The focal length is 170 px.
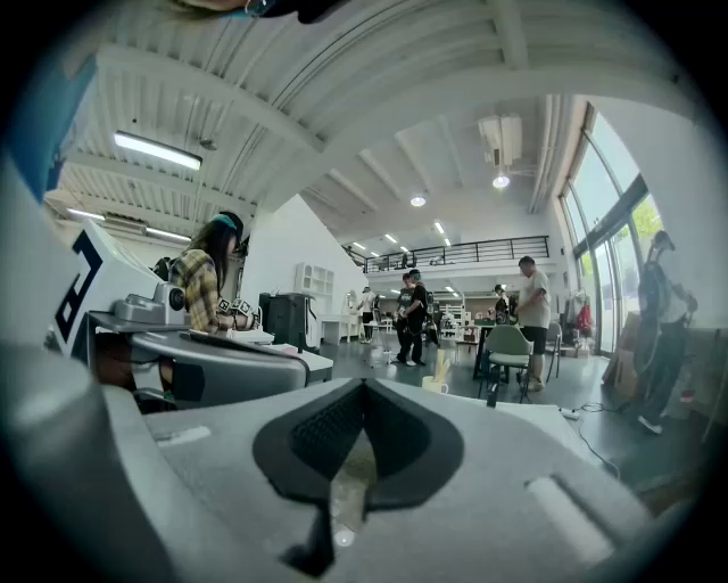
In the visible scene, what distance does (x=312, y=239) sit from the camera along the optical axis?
13.318ft

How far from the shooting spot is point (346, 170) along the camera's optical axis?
5.52m

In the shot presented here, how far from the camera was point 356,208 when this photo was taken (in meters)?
7.81

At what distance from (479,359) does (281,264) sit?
386.3 cm

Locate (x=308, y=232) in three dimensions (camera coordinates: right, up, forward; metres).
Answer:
(-1.406, 1.498, 3.982)

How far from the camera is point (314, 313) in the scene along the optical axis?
264.3cm

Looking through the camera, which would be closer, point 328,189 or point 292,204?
point 292,204

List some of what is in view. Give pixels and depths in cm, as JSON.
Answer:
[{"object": "small cup", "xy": [437, 385], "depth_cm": 65.0}]

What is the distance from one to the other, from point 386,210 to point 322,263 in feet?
16.73

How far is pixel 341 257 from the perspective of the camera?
196.24 inches

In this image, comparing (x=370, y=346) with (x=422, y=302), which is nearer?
(x=422, y=302)

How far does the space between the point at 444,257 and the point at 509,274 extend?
2521mm

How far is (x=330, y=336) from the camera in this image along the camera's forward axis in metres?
4.27

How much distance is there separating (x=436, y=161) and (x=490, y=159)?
1828mm

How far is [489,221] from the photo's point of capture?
5.36 metres

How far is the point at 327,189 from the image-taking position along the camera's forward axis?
21.378ft

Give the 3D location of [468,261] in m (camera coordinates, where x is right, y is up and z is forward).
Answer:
(3.805, 1.202, 5.784)

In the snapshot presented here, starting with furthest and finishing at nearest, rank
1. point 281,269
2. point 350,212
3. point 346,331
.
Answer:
1. point 350,212
2. point 346,331
3. point 281,269
